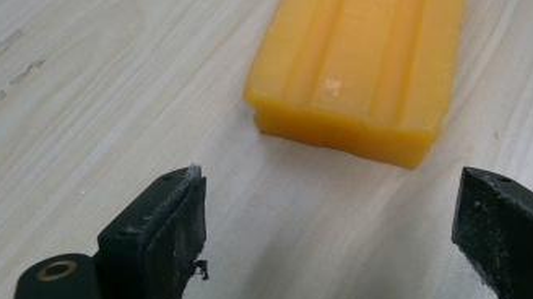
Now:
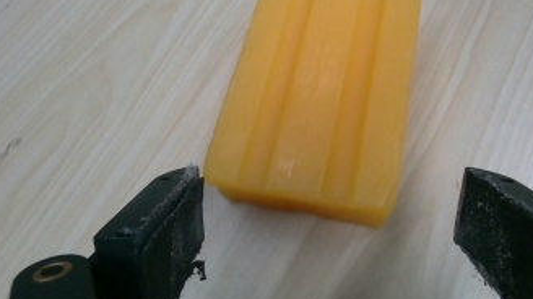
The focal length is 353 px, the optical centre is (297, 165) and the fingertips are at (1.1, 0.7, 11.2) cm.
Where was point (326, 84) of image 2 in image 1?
[375, 15]
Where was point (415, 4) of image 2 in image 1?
out of view
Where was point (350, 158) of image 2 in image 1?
[399, 83]
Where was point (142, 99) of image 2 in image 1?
[174, 33]
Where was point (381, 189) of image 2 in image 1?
[430, 114]
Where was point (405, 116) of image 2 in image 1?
[456, 48]
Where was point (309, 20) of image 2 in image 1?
out of view
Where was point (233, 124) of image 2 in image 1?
[278, 44]
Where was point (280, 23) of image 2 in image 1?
out of view
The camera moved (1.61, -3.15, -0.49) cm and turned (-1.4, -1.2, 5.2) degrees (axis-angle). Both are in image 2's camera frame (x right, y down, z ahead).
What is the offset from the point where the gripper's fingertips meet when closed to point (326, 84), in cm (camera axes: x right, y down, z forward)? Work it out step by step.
Match in image 1: (375, 15)
Lens distortion: small
With the camera's turn undone = (375, 15) rotated by (1.4, 1.2, -5.2) degrees = (369, -3)
Parallax in y = -3 - 84 = -87 px
Pixels from centre = -3 - 165 = -168 px
Depth = (focal length * move down - pixels from centre * move ahead) / parallax = (353 * (-3.15) - (-168) * (-0.49)) / (-87) = (-1111.95 - 82.32) / (-87) = -1194.27 / (-87) = 13.7 cm
Right of the camera = (x - centre x) * depth / focal length = (326 - 297) * 13.7 / 353 = 1.1 cm
Down from the camera = (y - centre y) * depth / focal length = (84 - 165) * 13.7 / 353 = -3.1 cm
Offset = (right, down, depth) - fingertips = (1.1, -3.1, 13.7) - (1.1, 0.7, 11.2) = (0.0, -3.8, 2.5) cm
Between the fingers? no
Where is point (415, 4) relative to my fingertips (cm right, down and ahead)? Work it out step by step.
Match in image 1: out of view, so can't triangulate
Depth by eye ≈ 14.5 cm
Right of the camera = (x - centre x) * depth / focal length = (415 - 297) * 14.5 / 353 = 4.8 cm
Down from the camera = (y - centre y) * depth / focal length = (4 - 165) * 14.5 / 353 = -6.6 cm
Offset = (right, down, depth) - fingertips = (4.8, -6.6, 14.5) - (1.1, 0.7, 11.2) = (3.7, -7.3, 3.3) cm
Between the fingers? no
